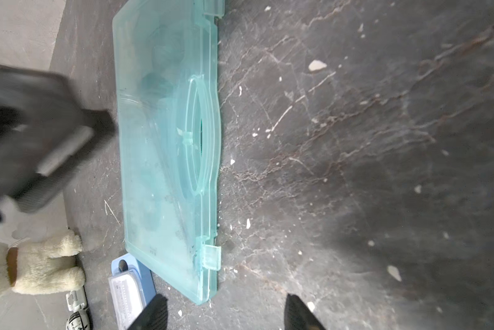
* **fingertip line-up move for the teal case near (164,32):** 0.061 metres left, 0.120 metres up.
* **depth to the teal case near (164,32):** 0.190 metres.
